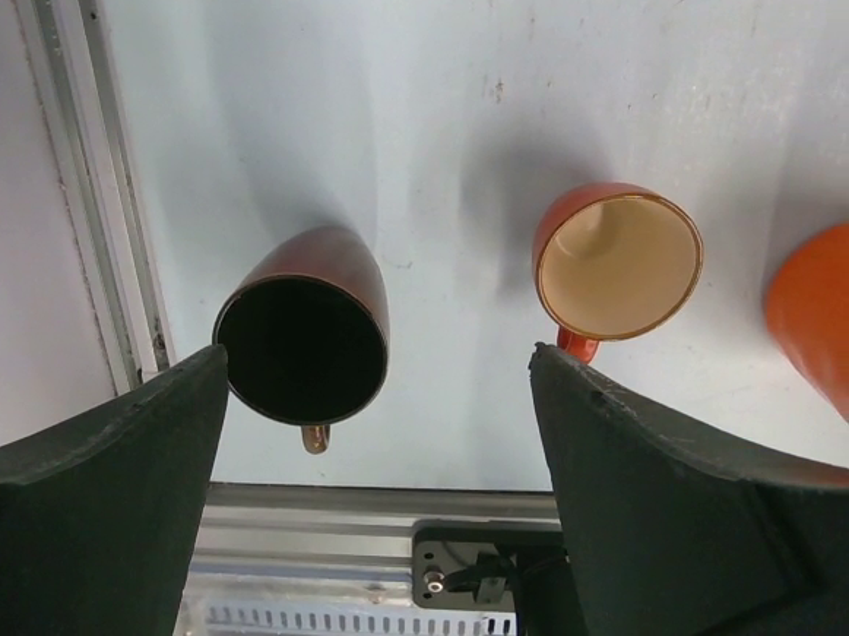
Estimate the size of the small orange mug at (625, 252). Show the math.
Actual span: about 6.4 cm
Endpoints: (539, 297), (691, 218)
Apparent span = sqrt((691 - 539)^2 + (297 - 218)^2) = 171 px
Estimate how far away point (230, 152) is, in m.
0.270
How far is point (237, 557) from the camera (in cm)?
39.8
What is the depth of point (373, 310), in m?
0.211
